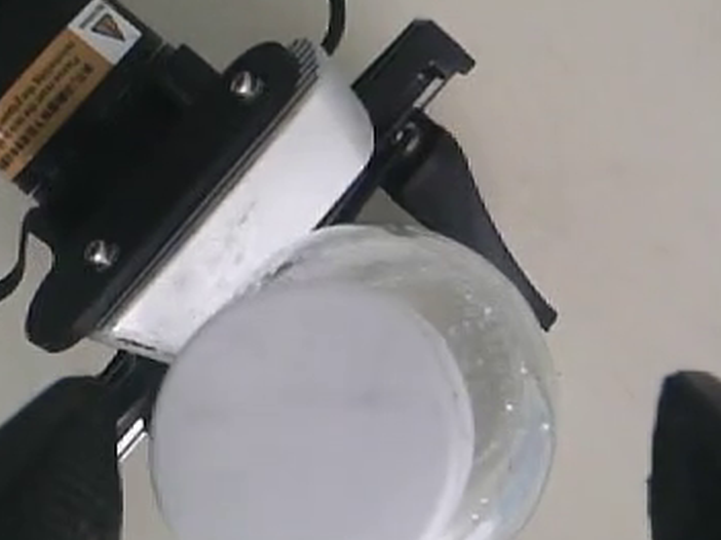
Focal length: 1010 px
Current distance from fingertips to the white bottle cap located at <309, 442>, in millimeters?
I'd put it at 10 millimeters.
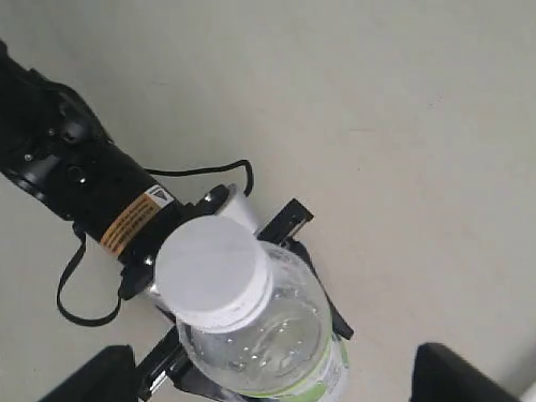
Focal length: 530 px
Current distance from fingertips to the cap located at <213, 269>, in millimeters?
I'd put it at 69 millimeters.
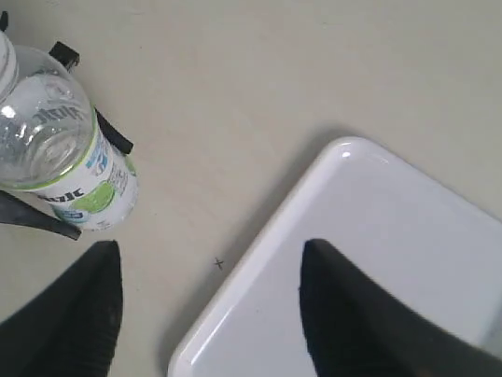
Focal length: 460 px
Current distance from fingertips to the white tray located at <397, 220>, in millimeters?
I'd put it at 309 millimeters.
